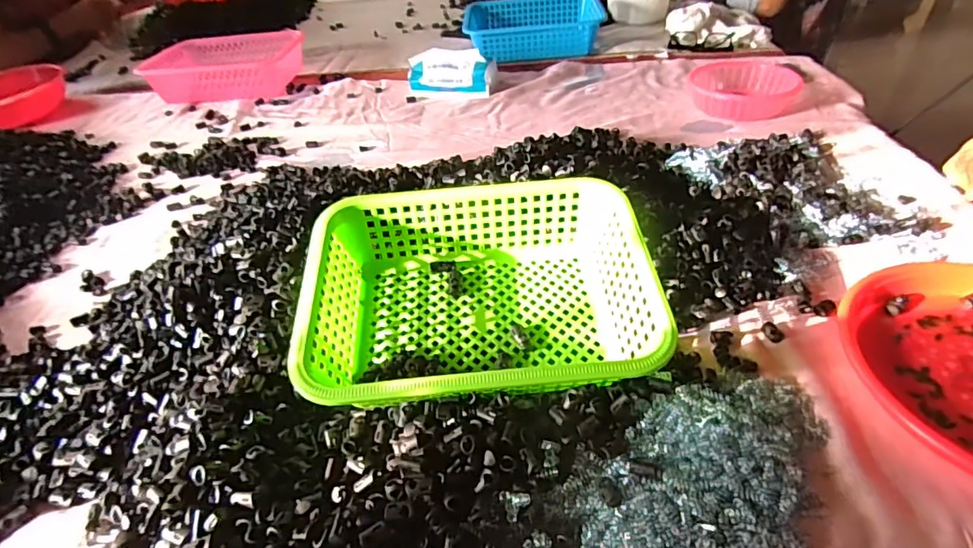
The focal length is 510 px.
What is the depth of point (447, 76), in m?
0.942
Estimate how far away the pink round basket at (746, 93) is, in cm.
87.6
